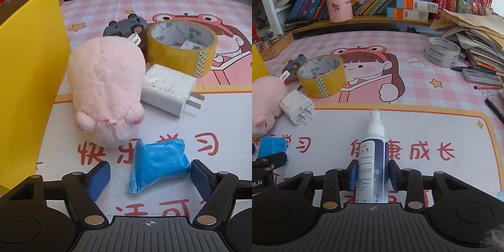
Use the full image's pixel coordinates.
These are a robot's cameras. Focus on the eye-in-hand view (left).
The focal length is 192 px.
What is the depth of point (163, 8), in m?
0.36
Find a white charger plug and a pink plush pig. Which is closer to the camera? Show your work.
White charger plug: pixel (168, 89), depth ~ 18.3 cm
Pink plush pig: pixel (107, 92), depth ~ 13.5 cm
Depths: 13.5 < 18.3
Closer to the camera: pink plush pig
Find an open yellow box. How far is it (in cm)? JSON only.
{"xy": [2, 84], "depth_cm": 11.2}
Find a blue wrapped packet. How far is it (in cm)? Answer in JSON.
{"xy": [159, 163], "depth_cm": 14.4}
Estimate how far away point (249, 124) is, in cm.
19.2
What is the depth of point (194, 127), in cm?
19.0
